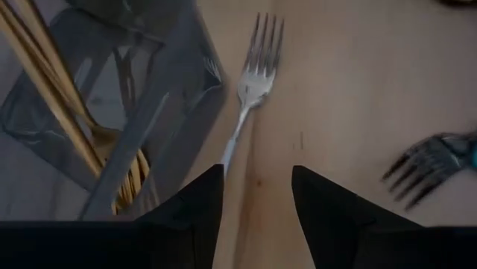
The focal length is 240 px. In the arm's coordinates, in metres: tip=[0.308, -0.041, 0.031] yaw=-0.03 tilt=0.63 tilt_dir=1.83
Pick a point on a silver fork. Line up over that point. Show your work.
Silver fork: at (253, 78)
Spot straight below the gripper: (269, 183)
Offset right in the image ≈ -0.007 m
Offset up in the image ≈ 0.065 m
Image right, in the arm's axes = (cos(yaw), sin(yaw)) = (cos(-0.03), sin(-0.03)) = (1.000, -0.030)
Image up, in the arm's axes = (-sin(yaw), cos(yaw)) = (0.030, 1.000)
Move = offset right · image right + offset up · image up = -0.007 · (1.000, -0.030) + 0.065 · (0.030, 1.000) = (-0.005, 0.065) m
New position = tip + move = (0.308, -0.041) + (-0.005, 0.065) = (0.303, 0.024) m
Distance to move = √((-0.005)² + 0.065²) = 0.065 m
Lined up before moving (within 0.02 m)? 0.065 ≥ 0.02, so no
